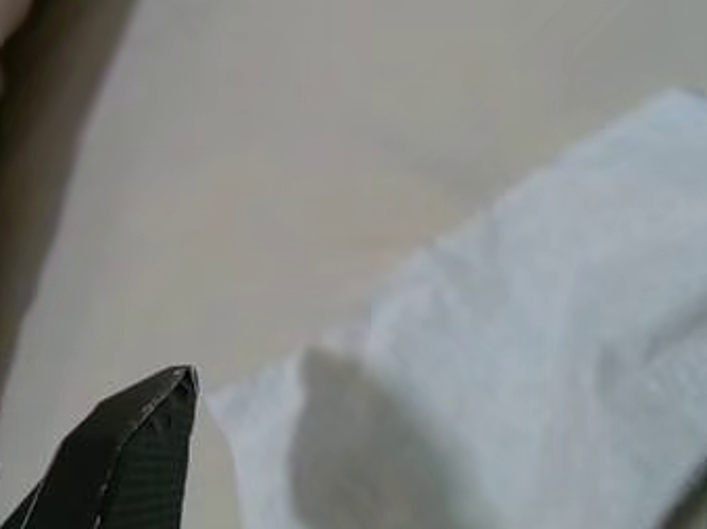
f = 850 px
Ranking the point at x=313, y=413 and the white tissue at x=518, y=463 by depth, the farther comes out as the point at x=313, y=413.
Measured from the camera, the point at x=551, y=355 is 4.3 inches away.
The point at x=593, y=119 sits 5.1 inches from the camera.
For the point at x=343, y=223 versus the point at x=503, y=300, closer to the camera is the point at x=503, y=300.
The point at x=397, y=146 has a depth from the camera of 6.3 inches.
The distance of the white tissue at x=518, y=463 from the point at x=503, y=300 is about 0.9 inches.
